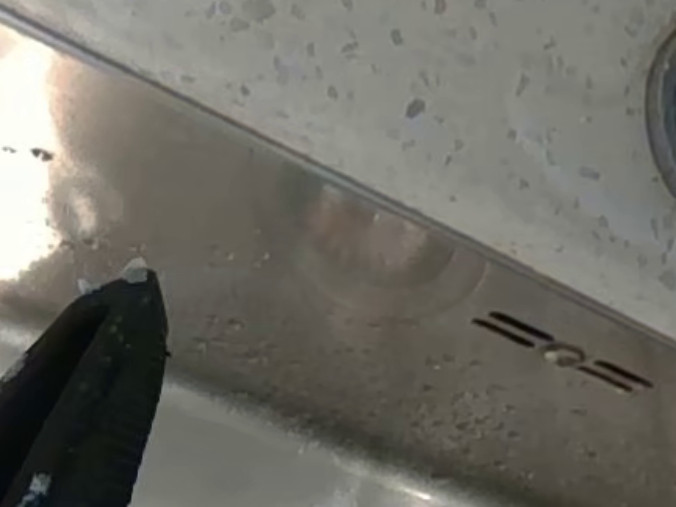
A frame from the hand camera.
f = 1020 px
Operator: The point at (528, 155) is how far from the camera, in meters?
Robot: About 0.207m.
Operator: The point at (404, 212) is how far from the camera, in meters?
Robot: About 0.201m.
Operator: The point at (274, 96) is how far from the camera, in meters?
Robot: About 0.192m.
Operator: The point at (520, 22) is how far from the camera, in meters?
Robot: About 0.211m.
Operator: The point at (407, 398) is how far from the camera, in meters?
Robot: About 0.327m.
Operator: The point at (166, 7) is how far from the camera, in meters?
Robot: About 0.188m.
